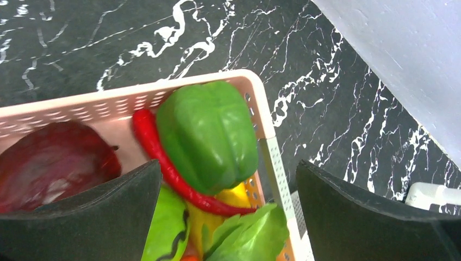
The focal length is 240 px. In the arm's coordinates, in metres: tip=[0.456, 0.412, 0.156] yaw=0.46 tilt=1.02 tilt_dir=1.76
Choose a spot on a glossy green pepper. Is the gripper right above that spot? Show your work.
Glossy green pepper: pixel (209, 141)
Going straight down, the gripper lands at: (213, 162)
Gap right in the picture ≈ -0.004 m
Gap up in the picture ≈ 0.015 m
Picture right, in the arm's axes = (cos(yaw), sin(yaw)) = (cos(0.46), sin(0.46)) = (0.896, 0.444)
Picture up, in the arm's axes = (-sin(yaw), cos(yaw)) = (-0.444, 0.896)
Move = gap right × picture right + gap up × picture up = -0.004 × (0.896, 0.444) + 0.015 × (-0.444, 0.896) = (-0.010, 0.012) m
Target = tip + move = (0.456, 0.412) + (-0.010, 0.012) = (0.446, 0.424) m
Distance to move = √((-0.010)² + 0.012²) = 0.016 m
Lined up (within 0.02 m)? 0.016 < 0.02, so yes
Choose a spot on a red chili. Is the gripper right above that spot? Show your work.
Red chili: pixel (207, 203)
Going straight down, the gripper lands at: (213, 162)
Gap right in the picture ≈ 0.007 m, after correcting for the viewing angle (in raw pixels, the point is left of the landing spot)
Gap up in the picture ≈ -0.037 m
Picture right, in the arm's axes = (cos(yaw), sin(yaw)) = (cos(0.46), sin(0.46)) = (0.896, 0.444)
Picture up, in the arm's axes = (-sin(yaw), cos(yaw)) = (-0.444, 0.896)
Move = gap right × picture right + gap up × picture up = 0.007 × (0.896, 0.444) + (-0.037) × (-0.444, 0.896) = (0.023, -0.030) m
Target = tip + move = (0.456, 0.412) + (0.023, -0.030) = (0.479, 0.382) m
Distance to move = √(0.023² + (-0.030)²) = 0.038 m
Lined up (within 0.02 m)? 0.038 ≥ 0.02, so no
